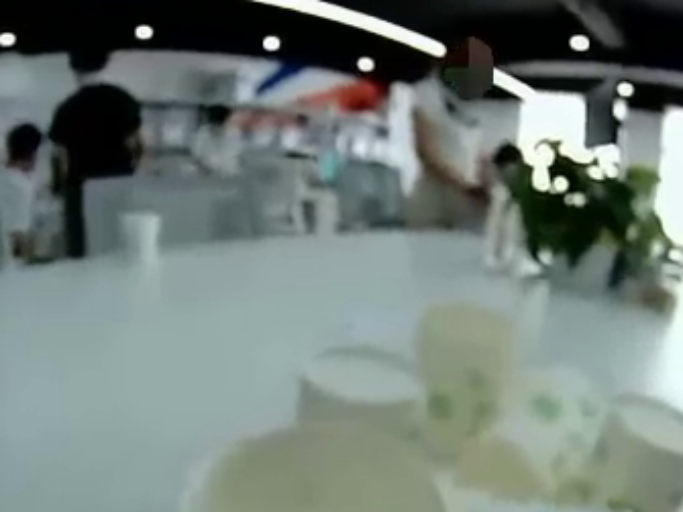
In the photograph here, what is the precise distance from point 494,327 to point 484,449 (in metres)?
0.091

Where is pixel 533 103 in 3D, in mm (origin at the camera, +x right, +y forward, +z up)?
(2628, 5369, 2232)

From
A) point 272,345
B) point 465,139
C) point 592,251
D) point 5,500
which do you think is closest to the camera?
point 5,500

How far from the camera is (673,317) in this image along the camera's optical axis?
70.0 cm

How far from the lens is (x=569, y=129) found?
4977 millimetres

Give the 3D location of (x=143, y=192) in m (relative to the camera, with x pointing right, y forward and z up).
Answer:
(-0.416, 0.864, 0.152)

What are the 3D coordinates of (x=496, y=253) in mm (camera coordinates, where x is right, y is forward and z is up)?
(336, 908, 15)

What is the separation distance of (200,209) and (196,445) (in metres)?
0.777

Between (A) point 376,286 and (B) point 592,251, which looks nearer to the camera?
(A) point 376,286

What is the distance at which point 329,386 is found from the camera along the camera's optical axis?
16.2 cm

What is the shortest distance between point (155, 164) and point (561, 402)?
15.975 feet

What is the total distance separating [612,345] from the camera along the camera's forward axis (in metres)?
0.491

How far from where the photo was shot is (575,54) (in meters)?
4.052

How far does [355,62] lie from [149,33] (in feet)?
9.105

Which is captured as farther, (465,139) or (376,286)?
(465,139)

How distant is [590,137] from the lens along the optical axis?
2009 mm

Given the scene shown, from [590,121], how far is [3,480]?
253.7cm

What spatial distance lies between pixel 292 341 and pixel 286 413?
0.450ft

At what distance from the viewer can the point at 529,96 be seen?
212.42 inches

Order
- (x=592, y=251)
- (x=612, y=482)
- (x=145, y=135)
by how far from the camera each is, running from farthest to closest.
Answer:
(x=145, y=135), (x=592, y=251), (x=612, y=482)

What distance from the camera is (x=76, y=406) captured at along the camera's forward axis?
0.867 ft

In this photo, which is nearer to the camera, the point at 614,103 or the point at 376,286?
the point at 376,286

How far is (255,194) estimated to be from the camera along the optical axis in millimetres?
1043
